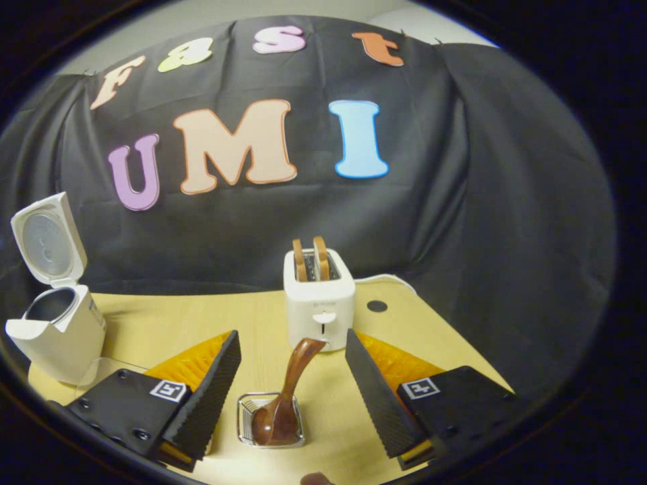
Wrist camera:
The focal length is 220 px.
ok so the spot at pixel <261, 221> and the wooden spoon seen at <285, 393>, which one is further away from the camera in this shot the spot at pixel <261, 221>
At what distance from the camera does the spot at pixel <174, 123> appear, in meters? 0.480 m
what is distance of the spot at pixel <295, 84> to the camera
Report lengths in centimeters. 54.3 cm
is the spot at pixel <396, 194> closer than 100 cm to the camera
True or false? true
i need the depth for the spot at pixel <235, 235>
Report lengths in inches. 25.3 in
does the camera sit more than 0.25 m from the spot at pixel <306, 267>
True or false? true
